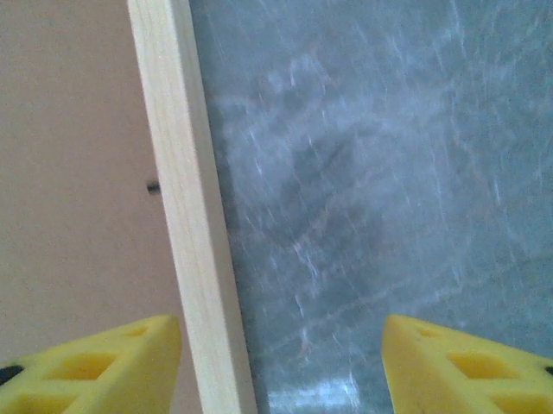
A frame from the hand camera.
Would the spot at (x=416, y=122) be more than 400 millimeters from the camera in this shot? Answer in JSON.
=> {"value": false}
In the actual world, the spot at (x=308, y=157) is how far from the spot at (x=14, y=313), in mm? No need to be exact. Answer in JSON.
=> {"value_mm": 186}
I'd like the distance from the camera to the spot at (x=14, y=313). (Unit: mm) No need to be exact. Answer in JSON.
=> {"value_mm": 189}
How far away does the spot at (x=308, y=157) sit from the point where this was shot, in mm? No need to be exact. Answer in JSON.
=> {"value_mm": 160}
Along the viewing direction, how far away is the spot at (x=448, y=247), in mm? No need to be exact. Answer in JSON.
=> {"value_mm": 157}
The spot at (x=524, y=279) is how far from the camera, in mm? No need to be exact. Answer in JSON.
=> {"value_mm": 155}
